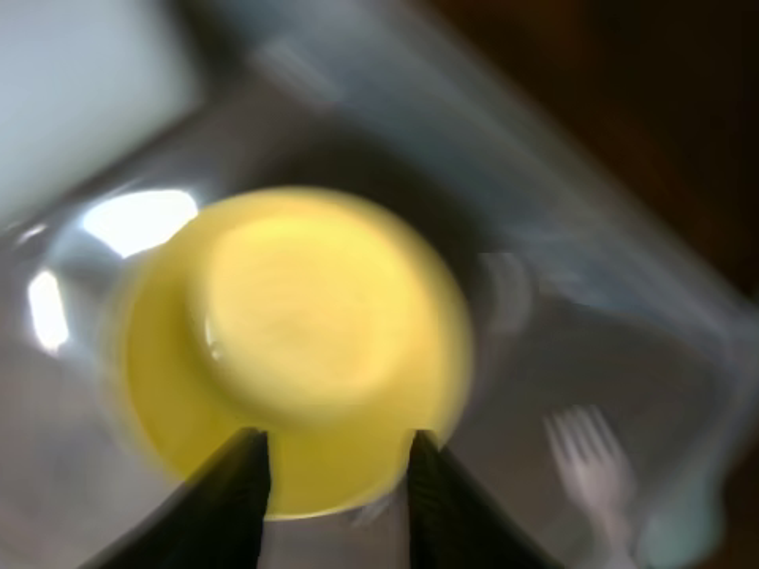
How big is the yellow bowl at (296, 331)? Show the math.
True size ~ 13.9 cm
Edge pixels: (160, 458), (427, 245)
Apparent size = sqrt((427 - 160)**2 + (458 - 245)**2) = 342 px
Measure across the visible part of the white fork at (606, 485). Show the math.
True size ~ 3.3 cm
Edge pixels: (571, 500), (633, 475)
Apparent size = sqrt((633 - 571)**2 + (500 - 475)**2) = 67 px
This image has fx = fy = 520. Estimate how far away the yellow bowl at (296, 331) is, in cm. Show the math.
Depth = focal length * true size / apparent size = 520 * 13.9 / 342 = 21.1 cm
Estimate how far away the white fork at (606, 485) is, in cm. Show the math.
Depth = focal length * true size / apparent size = 520 * 3.3 / 67 = 25.6 cm
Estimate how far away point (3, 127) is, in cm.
14.4
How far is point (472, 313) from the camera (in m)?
0.236
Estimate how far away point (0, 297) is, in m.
0.228
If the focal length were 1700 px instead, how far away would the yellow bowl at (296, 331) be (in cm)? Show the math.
Depth = focal length * true size / apparent size = 1700 * 13.9 / 342 = 69.1 cm
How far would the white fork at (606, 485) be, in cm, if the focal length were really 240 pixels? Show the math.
Depth = focal length * true size / apparent size = 240 * 3.3 / 67 = 11.8 cm
